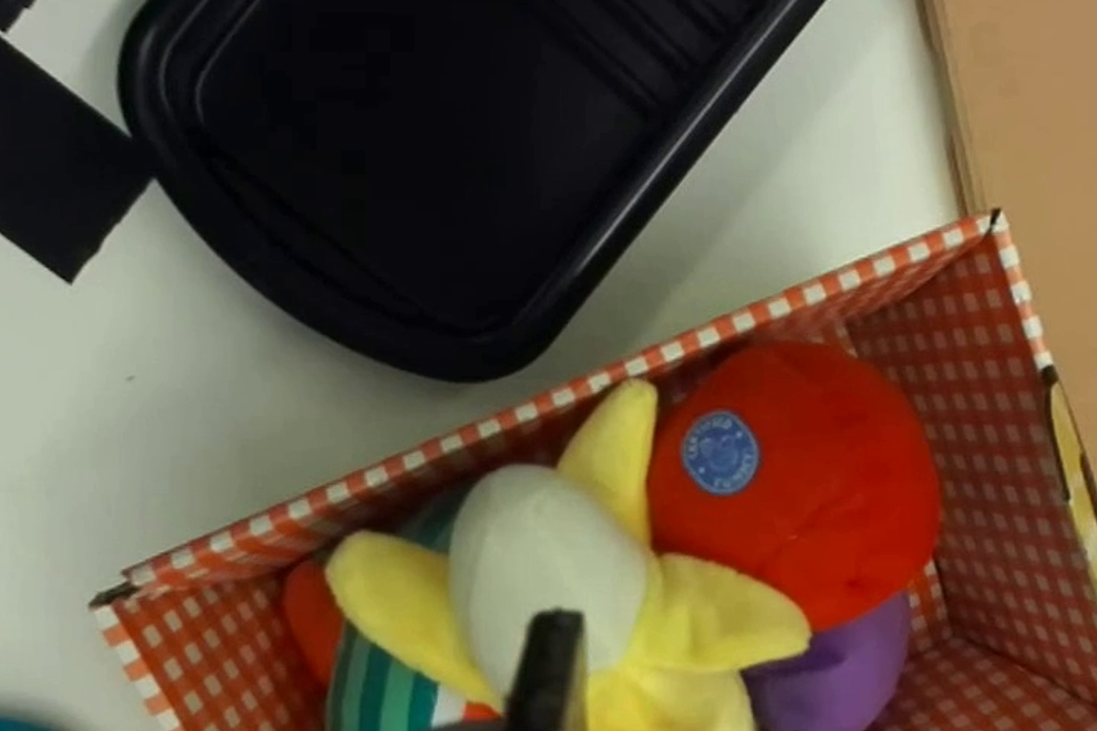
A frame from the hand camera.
1. How far from the camera would you say the basket is in cm?
37.1 cm.
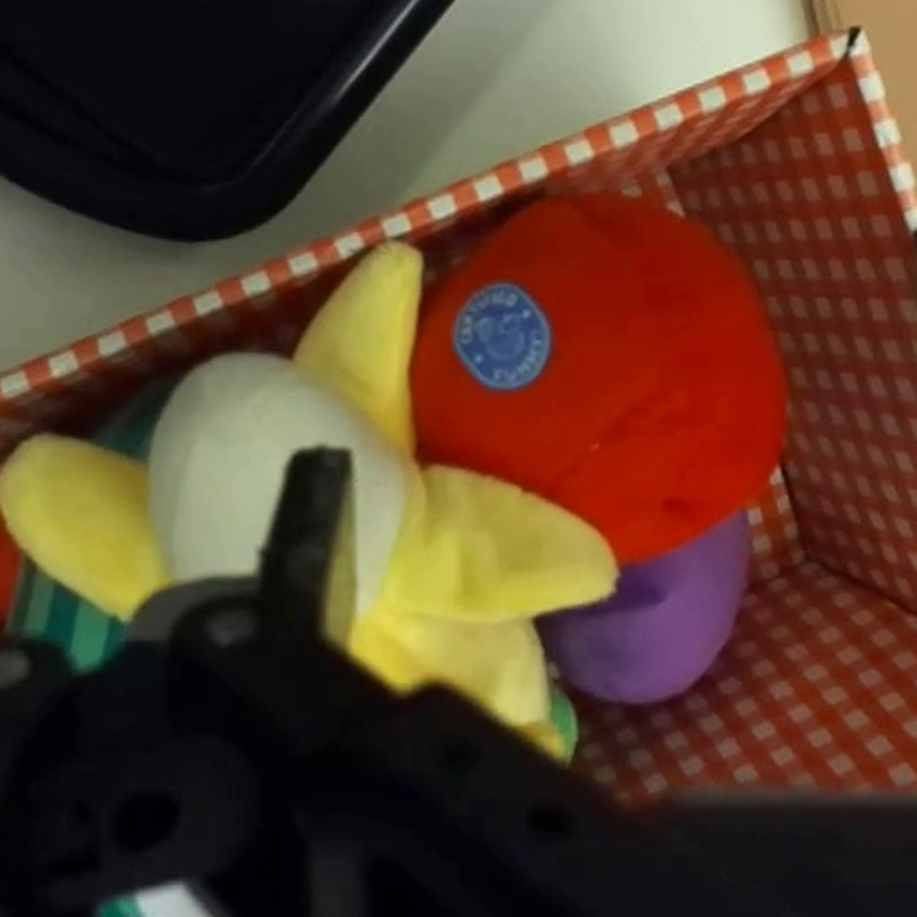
2. How far from the camera would you say the basket is in cm?
34.1 cm.
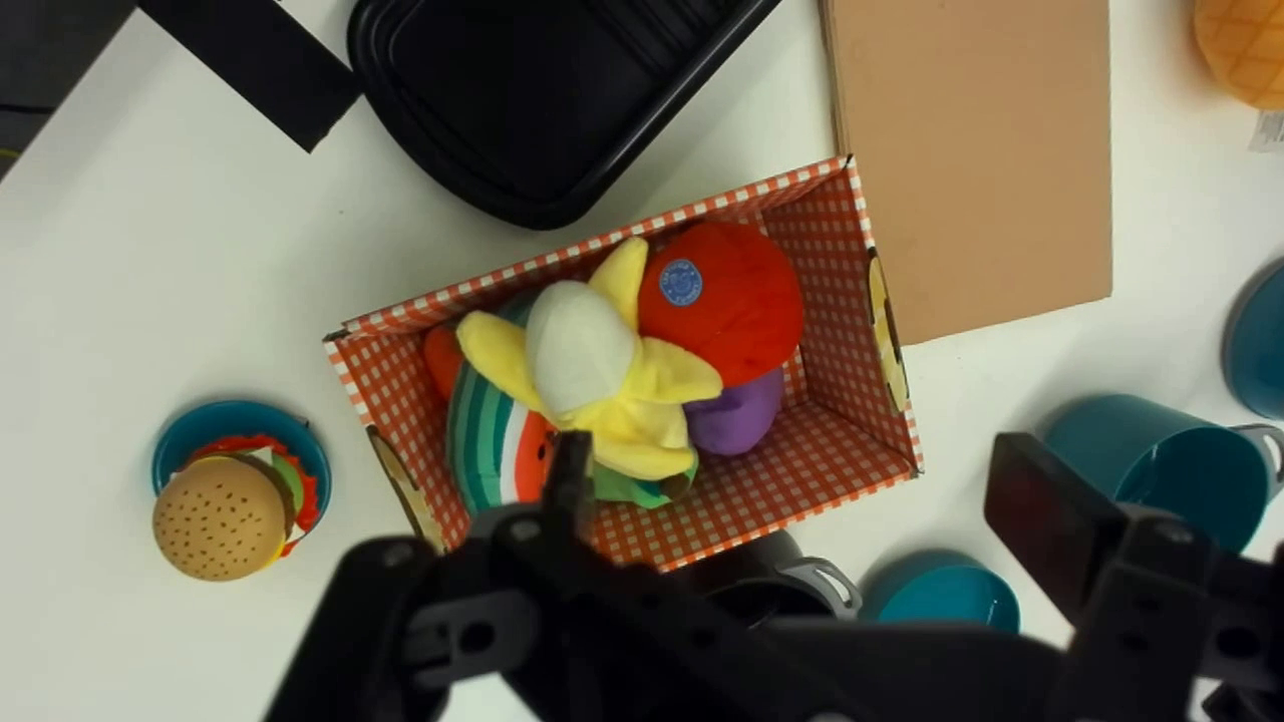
3. How far from the camera would you say the basket is in cm?
42.5 cm.
